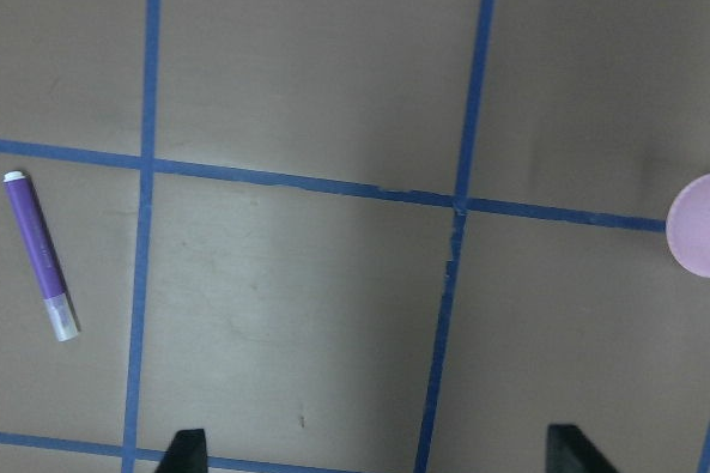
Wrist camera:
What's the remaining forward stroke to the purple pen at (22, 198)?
26.1 centimeters in the pointing direction.
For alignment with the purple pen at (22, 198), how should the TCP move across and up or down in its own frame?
Go 24.5 centimeters left and 5.9 centimeters up.
